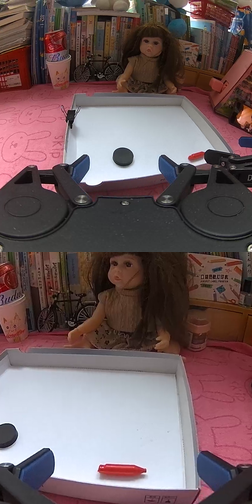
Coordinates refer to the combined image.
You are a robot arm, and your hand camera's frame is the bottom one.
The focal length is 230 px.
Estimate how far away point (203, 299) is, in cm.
42.5
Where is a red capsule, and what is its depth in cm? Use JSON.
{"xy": [122, 470], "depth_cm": 21.0}
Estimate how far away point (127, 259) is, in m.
0.323
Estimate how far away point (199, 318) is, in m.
0.394
